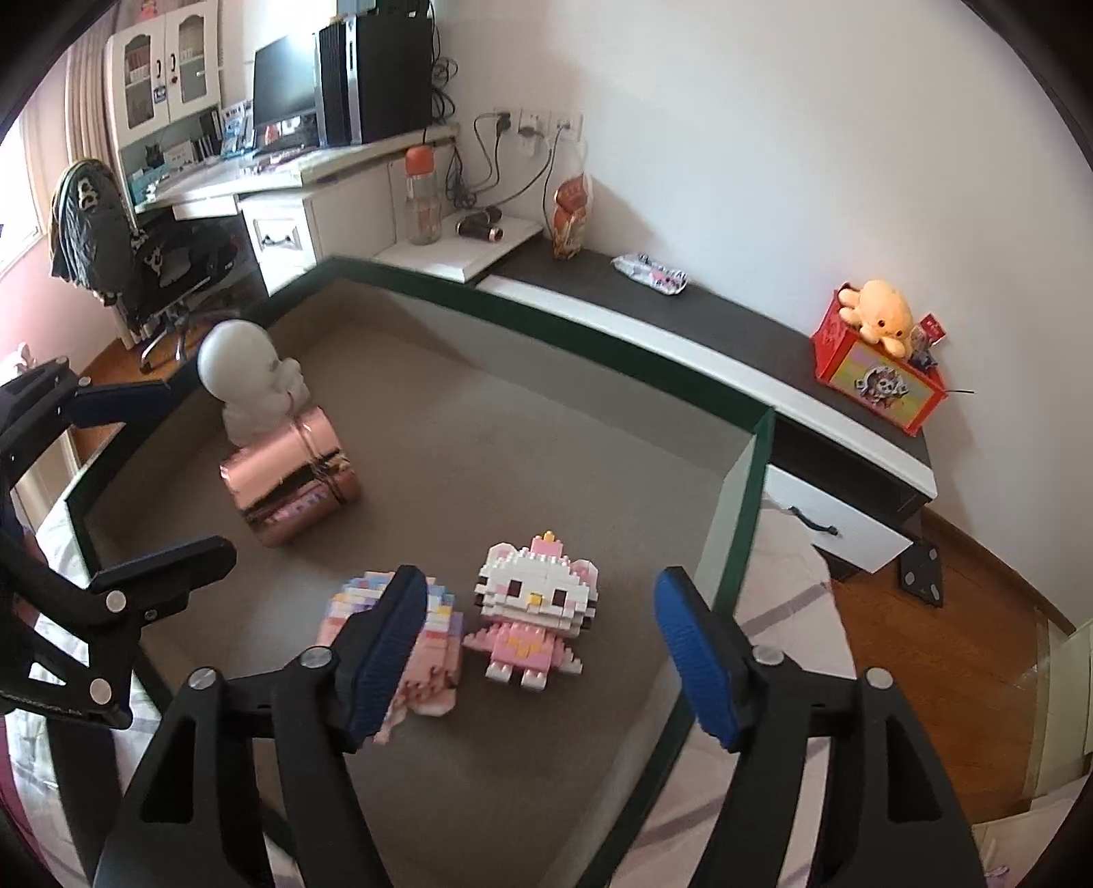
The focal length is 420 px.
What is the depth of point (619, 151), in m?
0.804
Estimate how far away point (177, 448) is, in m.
0.177
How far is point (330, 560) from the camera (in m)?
0.167
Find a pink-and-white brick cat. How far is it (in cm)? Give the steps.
Position in the image: (537, 599)
Opposite edges: (475, 595), (590, 622)
Span in pixels = sqrt((590 - 475)^2 + (622 - 595)^2) = 118 px
Physical span: about 4.2 cm
Distance from the camera = focal length * physical span / span in pixels = 420 * 4.2 / 118 = 14.9 cm
